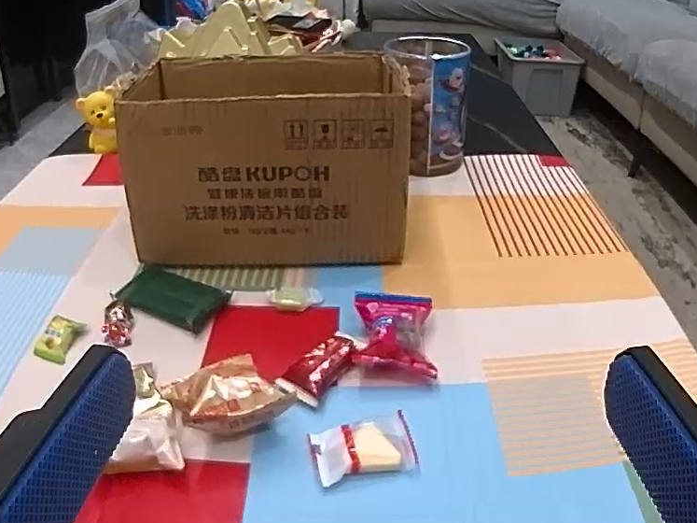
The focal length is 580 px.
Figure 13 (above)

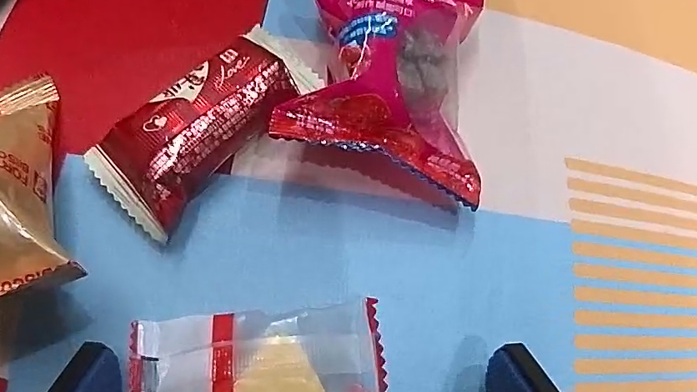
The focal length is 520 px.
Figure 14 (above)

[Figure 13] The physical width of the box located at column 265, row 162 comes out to 230 millimeters.
